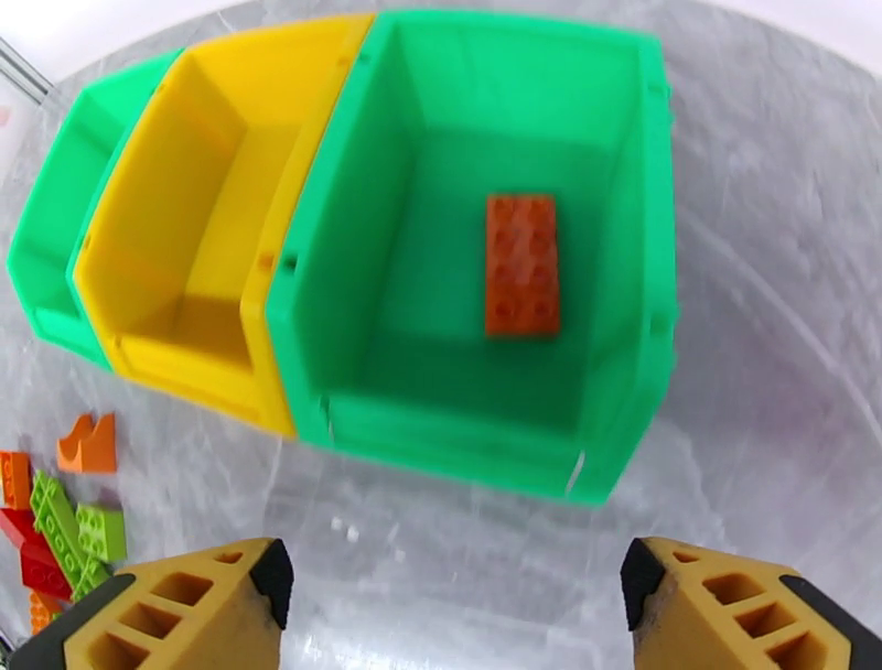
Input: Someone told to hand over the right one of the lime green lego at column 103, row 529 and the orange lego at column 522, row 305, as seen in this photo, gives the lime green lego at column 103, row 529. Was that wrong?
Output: Yes
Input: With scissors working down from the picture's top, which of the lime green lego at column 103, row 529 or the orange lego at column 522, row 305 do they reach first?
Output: The orange lego
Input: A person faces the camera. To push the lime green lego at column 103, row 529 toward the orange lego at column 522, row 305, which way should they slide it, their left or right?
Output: Left
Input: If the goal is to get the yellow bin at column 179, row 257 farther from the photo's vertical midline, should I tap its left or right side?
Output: Right
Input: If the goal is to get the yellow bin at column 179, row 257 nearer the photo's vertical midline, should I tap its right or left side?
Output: Left
